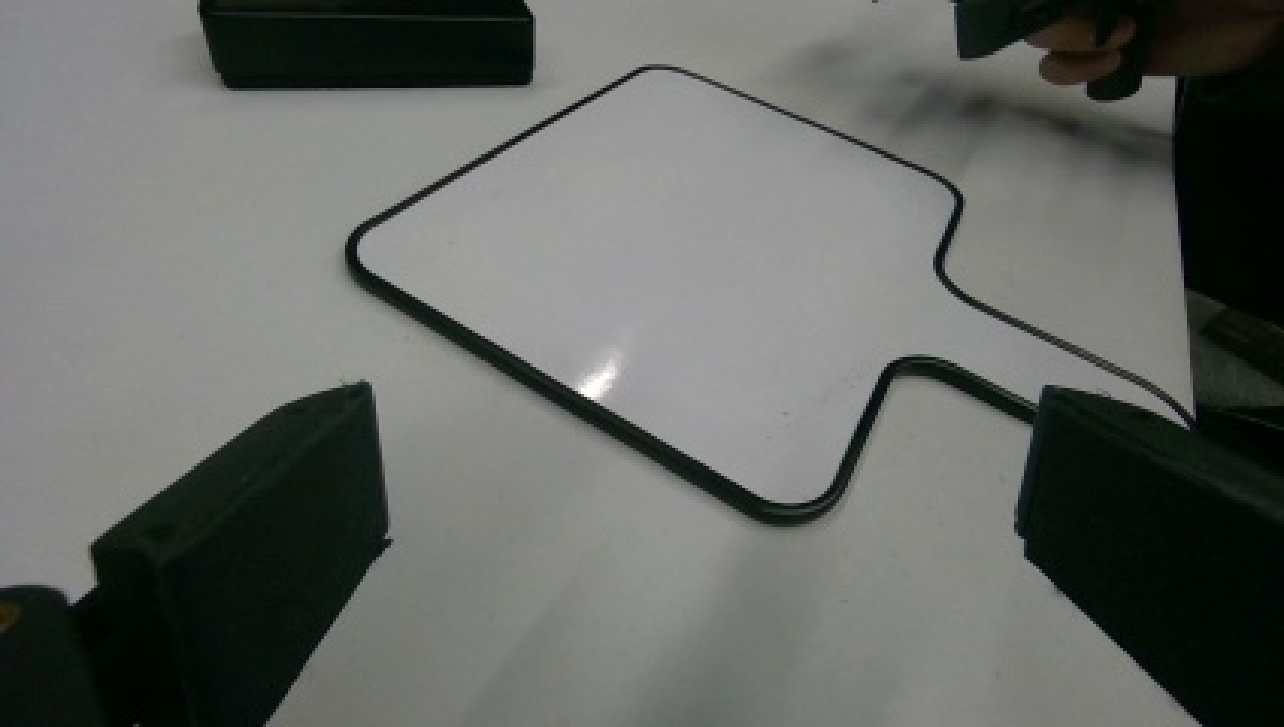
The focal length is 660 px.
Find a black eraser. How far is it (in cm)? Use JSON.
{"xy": [286, 43], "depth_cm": 24.9}
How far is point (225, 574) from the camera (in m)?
0.061
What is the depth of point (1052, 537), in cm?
7.9
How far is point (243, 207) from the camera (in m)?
0.208
